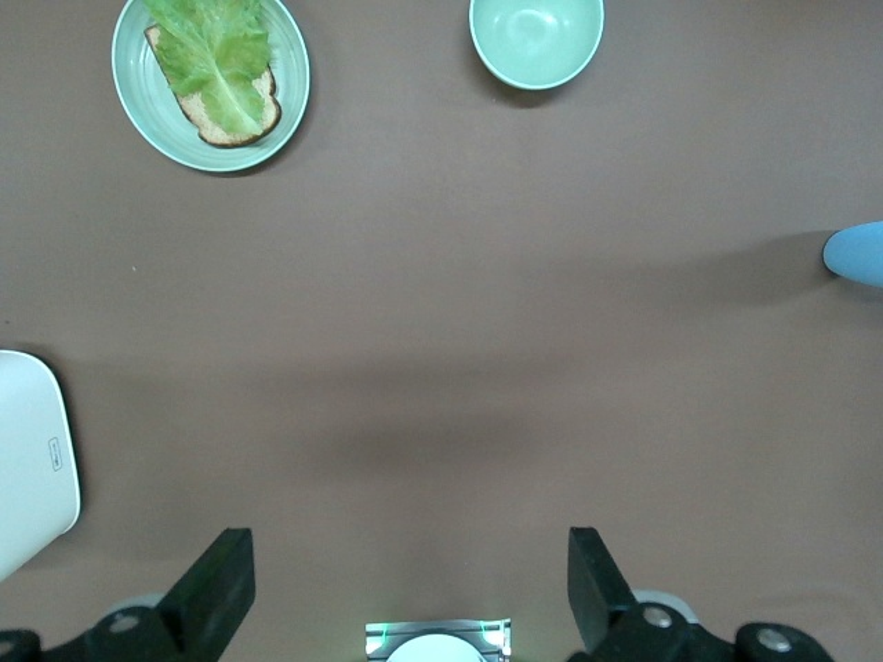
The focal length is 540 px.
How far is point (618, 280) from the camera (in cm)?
63.4
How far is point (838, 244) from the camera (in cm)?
62.5
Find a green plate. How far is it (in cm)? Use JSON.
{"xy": [148, 102], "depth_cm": 55.9}
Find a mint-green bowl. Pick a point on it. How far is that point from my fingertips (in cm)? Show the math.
Where the fingertips would meet: pixel (412, 539), depth: about 16.4 cm
Mint-green bowl: pixel (534, 44), depth: about 56.5 cm
Forward = object depth - fingertip depth = 56.5 - 16.4 = 40.1 cm
Right of the fingertips: about 10.5 cm
Down from the fingertips: about -37.3 cm
Total distance = sqrt(forward^2 + right^2 + down^2) = sqrt(40.1^2 + 10.5^2 + (-37.3)^2) = 55.8 cm
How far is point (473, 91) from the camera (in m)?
0.585
